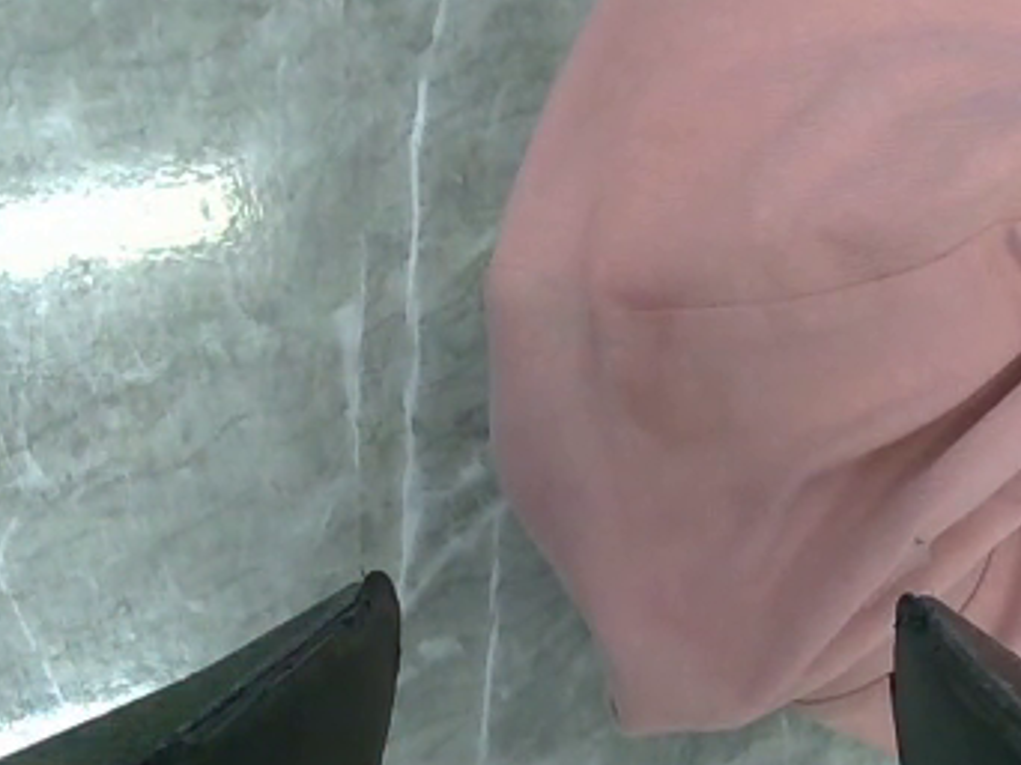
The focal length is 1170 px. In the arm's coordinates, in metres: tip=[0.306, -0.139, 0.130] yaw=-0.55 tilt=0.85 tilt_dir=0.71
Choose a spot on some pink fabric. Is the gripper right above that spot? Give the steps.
Pink fabric: at (941, 109)
Where the gripper would land: (490, 509)
Gap right in the picture ≈ 0.096 m
Gap up in the picture ≈ 0.090 m
Picture right, in the arm's axes = (cos(yaw), sin(yaw)) = (cos(-0.55), sin(-0.55)) = (0.853, -0.523)
Picture up, in the arm's axes = (-sin(yaw), cos(yaw)) = (0.523, 0.853)
Move = gap right × picture right + gap up × picture up = 0.096 × (0.853, -0.523) + 0.090 × (0.523, 0.853) = (0.129, 0.027) m
New position = tip + move = (0.306, -0.139) + (0.129, 0.027) = (0.435, -0.112) m
Length of the move = √(0.129² + 0.027²) = 0.132 m
Lined up (within 0.02 m)? 0.132 ≥ 0.02, so no
